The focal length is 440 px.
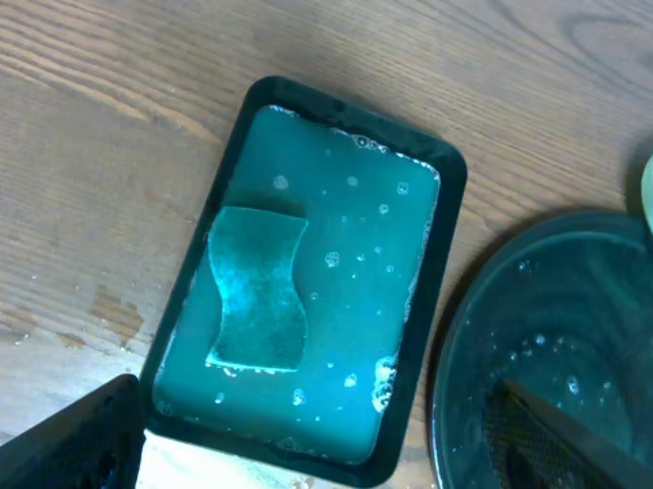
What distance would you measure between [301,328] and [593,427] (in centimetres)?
27.9

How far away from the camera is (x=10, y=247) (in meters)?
0.310

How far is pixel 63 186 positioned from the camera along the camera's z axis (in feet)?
1.064

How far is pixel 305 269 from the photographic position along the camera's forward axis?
0.352 m

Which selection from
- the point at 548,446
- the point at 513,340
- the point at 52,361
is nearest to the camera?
the point at 548,446

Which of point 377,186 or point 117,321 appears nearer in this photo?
point 117,321

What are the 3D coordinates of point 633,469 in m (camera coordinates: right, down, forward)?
(0.041, 0.030, 0.060)

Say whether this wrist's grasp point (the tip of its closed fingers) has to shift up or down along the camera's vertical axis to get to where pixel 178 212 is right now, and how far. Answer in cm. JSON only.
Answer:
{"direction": "up", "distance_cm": 5.9}

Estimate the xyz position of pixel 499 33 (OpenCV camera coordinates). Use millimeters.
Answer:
(171, -209, 439)

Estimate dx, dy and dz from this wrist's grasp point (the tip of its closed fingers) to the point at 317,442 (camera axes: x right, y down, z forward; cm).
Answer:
(-0.3, 11.6, 23.9)

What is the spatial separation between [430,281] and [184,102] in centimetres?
24.7

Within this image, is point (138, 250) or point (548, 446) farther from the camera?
point (138, 250)

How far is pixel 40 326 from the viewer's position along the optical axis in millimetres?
306

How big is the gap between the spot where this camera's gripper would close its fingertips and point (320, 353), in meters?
0.255

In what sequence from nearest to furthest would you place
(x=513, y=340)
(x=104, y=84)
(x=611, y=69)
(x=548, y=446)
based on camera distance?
(x=548, y=446) < (x=104, y=84) < (x=513, y=340) < (x=611, y=69)

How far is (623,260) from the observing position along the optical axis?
42.4 cm

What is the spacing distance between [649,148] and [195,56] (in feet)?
1.497

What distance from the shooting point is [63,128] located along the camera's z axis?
13.01 inches

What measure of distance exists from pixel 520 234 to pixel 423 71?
0.569 ft

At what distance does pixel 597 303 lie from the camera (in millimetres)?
410

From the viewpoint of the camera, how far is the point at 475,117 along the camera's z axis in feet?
1.369

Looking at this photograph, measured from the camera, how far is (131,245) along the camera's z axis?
32.9cm

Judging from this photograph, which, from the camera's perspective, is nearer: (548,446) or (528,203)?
(548,446)

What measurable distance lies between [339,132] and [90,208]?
0.675 ft

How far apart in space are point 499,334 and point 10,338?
0.379 meters

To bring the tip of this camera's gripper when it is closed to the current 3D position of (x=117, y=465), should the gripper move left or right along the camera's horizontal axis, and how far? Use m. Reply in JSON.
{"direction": "left", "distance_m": 0.037}

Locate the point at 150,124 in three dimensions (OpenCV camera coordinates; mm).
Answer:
(-140, -96, 346)
